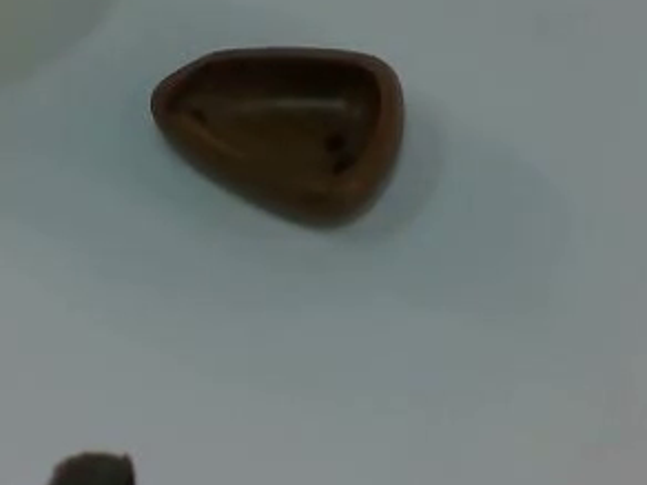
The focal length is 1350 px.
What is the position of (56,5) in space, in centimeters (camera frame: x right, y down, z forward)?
(-11.2, -10.0, 55.7)

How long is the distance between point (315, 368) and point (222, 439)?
40mm

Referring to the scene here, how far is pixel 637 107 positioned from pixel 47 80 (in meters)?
0.228

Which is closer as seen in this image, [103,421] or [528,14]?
[103,421]

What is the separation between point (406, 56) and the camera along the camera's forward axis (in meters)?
0.543

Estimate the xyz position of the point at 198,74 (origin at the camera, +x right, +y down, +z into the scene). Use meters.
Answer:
(-0.047, -0.064, 0.504)

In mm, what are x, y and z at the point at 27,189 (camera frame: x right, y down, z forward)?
(-110, -20, 493)

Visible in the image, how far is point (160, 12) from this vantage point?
556 millimetres

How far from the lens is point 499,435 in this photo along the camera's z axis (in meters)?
0.436

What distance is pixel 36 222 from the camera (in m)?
0.484

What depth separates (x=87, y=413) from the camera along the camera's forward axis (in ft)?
1.429

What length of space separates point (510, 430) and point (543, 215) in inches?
3.56

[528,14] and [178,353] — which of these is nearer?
[178,353]

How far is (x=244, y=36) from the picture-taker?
54.8cm

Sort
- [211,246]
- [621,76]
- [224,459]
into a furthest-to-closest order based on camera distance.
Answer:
[621,76], [211,246], [224,459]

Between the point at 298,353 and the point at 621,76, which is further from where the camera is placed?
the point at 621,76

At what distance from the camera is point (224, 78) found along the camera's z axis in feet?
1.663

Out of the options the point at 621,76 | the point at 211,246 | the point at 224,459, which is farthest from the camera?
the point at 621,76

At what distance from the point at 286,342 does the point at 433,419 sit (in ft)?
0.179

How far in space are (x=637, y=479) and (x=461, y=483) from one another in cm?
5.3

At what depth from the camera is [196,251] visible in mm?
478

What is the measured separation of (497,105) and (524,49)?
0.034 m

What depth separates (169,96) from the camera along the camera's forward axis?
1.641 ft
